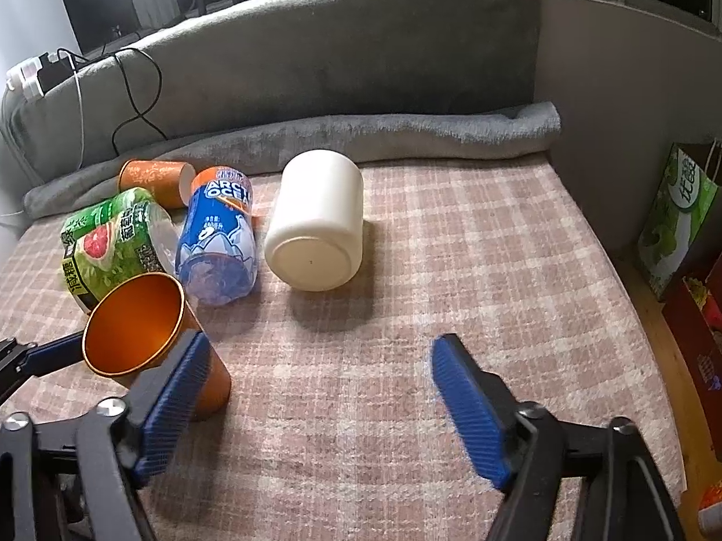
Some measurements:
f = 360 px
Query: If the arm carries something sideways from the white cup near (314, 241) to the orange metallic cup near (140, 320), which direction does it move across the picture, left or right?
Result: left
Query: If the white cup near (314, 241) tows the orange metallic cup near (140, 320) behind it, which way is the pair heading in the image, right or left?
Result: right
